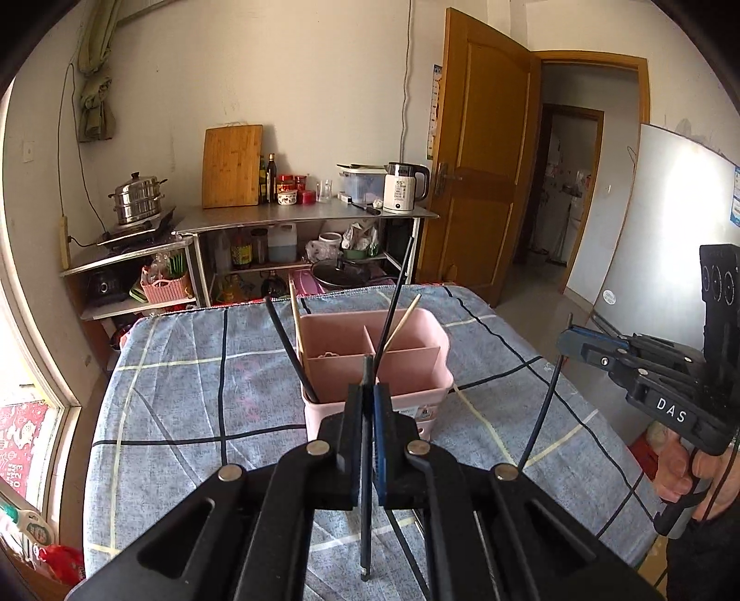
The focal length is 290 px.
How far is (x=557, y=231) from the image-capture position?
3.131 m

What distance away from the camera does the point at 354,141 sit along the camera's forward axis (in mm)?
1373

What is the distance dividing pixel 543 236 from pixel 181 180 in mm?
3833

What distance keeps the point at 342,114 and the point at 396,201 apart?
2.109 ft

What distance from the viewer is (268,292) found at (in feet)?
5.127

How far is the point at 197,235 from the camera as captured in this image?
0.956 m

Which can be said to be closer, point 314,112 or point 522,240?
point 314,112

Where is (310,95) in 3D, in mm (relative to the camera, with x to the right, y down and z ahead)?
(-292, -1182, 1146)

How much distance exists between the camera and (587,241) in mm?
2089

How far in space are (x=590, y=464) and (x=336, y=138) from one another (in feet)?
5.481

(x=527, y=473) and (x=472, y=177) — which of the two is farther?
(x=472, y=177)

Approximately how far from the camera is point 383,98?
1271 millimetres

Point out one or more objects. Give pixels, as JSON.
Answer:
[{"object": "black chopstick", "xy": [366, 486]}]

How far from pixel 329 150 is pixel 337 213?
1.638 feet

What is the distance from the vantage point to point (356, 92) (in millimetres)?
1208

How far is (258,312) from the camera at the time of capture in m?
0.522

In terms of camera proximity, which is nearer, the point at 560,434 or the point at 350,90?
the point at 560,434

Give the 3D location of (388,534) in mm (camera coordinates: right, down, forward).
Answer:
(22, 216, 224)
